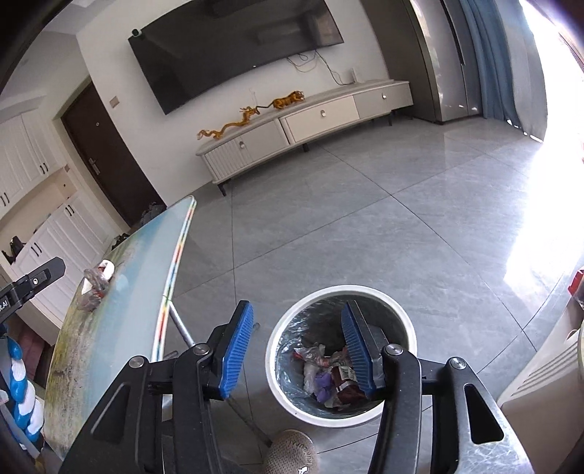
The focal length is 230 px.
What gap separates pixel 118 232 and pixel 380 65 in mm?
3502

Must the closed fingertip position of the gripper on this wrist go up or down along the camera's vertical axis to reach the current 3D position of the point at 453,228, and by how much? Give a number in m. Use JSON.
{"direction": "up", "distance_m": 0.112}

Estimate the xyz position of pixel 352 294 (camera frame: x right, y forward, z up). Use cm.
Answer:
(10.0, 39.1, -8.2)

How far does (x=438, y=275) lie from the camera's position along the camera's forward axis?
1.976 feet

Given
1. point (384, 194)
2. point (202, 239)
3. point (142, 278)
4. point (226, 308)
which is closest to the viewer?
point (142, 278)

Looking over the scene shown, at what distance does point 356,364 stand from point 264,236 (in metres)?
1.01

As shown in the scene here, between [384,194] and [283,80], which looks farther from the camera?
[283,80]

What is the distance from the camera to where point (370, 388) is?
0.06m

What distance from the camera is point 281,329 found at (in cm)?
38.6

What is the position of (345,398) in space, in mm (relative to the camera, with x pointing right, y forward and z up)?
(88, 334, -270)

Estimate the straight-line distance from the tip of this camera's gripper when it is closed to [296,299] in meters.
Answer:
0.63

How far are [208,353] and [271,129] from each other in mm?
1633

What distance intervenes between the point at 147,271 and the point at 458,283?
0.78 metres

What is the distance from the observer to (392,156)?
121.9 centimetres

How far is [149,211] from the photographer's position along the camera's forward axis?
2083 millimetres

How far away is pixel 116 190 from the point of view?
2086mm

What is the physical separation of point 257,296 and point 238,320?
0.74 m

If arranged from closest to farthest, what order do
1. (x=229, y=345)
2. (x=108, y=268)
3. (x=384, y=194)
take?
(x=229, y=345)
(x=108, y=268)
(x=384, y=194)

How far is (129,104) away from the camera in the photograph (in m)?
1.18

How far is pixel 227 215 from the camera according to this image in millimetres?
1393

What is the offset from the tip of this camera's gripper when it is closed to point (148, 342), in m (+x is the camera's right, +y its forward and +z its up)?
(-0.170, 0.068, -0.070)

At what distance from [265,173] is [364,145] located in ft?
2.56

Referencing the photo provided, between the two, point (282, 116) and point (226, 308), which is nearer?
point (226, 308)

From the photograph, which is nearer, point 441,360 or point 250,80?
point 441,360

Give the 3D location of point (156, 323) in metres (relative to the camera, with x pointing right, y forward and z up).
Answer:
(-0.164, 0.214, -0.087)

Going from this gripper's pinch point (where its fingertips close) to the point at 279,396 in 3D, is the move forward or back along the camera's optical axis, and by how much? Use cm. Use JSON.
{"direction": "forward", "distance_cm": 16.3}

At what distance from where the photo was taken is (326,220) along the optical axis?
98.9 centimetres
